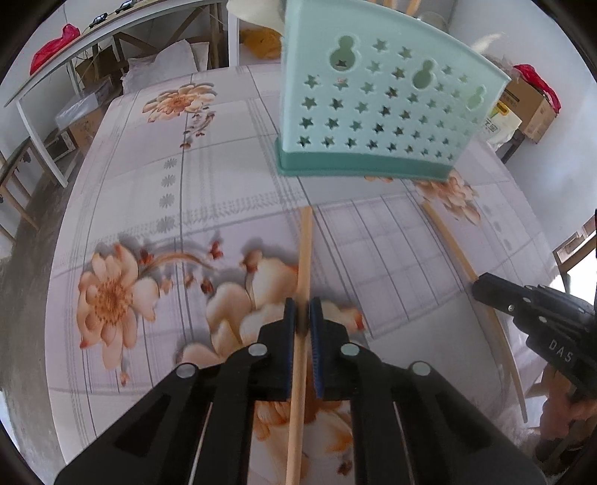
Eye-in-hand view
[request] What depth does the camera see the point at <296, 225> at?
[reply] 6.2 inches
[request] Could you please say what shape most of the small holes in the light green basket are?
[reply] Star-shaped
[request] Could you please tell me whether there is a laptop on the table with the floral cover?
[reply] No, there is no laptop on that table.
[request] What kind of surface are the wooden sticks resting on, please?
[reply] A table with a floral-patterned cover
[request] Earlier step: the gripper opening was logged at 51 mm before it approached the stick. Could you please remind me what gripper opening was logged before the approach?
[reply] The logged gripper opening was 51 mm.
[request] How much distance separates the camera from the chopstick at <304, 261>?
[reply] 5.7 inches
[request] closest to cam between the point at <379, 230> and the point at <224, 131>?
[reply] the point at <379, 230>
